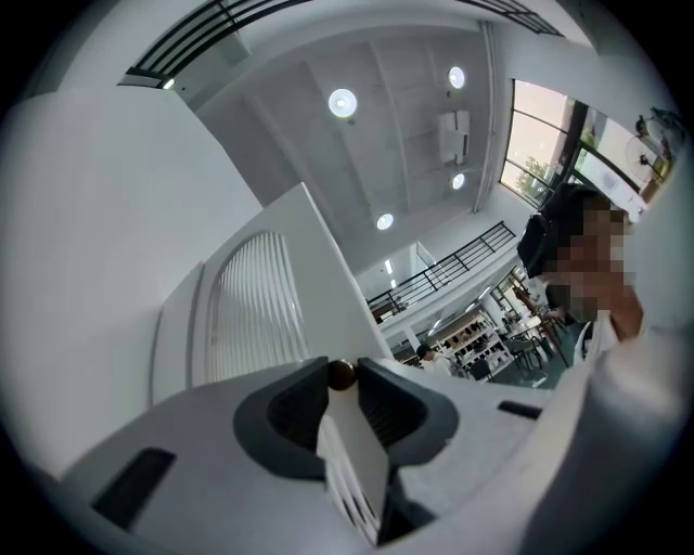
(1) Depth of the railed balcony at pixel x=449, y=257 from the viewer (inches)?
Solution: ~205.8 inches
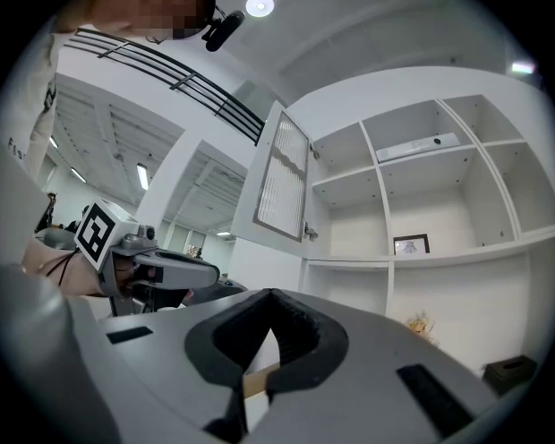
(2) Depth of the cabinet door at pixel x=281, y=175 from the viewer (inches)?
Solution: ~17.1 inches
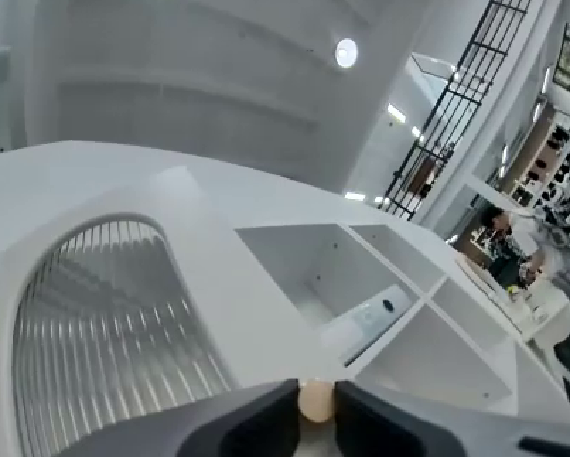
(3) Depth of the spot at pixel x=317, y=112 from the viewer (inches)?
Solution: ~180.9 inches
